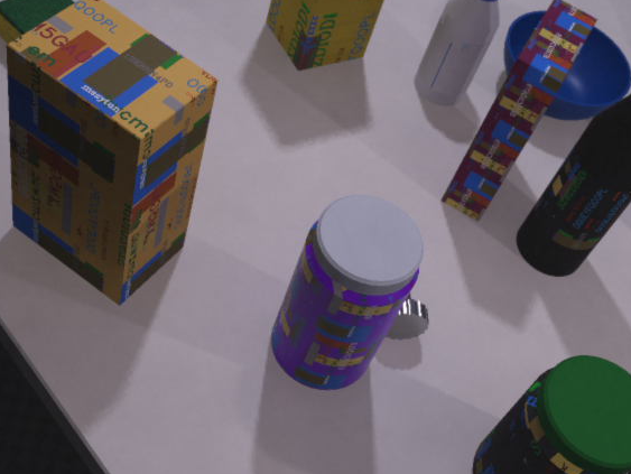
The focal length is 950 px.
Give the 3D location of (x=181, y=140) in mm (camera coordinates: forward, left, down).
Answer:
(591, 83, -59)

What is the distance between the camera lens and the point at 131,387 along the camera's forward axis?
0.646 m

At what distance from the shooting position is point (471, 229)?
31.47 inches

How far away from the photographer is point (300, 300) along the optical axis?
0.613m

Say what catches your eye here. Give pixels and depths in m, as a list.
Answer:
- bottle (461, 38): 0.817 m
- box (519, 107): 0.706 m

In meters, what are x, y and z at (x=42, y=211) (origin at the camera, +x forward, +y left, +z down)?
(0.659, 0.187, -0.018)

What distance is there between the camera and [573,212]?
72.9 centimetres

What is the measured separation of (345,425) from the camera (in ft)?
2.181

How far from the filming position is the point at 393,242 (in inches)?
23.19

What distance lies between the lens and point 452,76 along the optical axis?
2.792ft

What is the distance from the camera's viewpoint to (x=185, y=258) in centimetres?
71.7
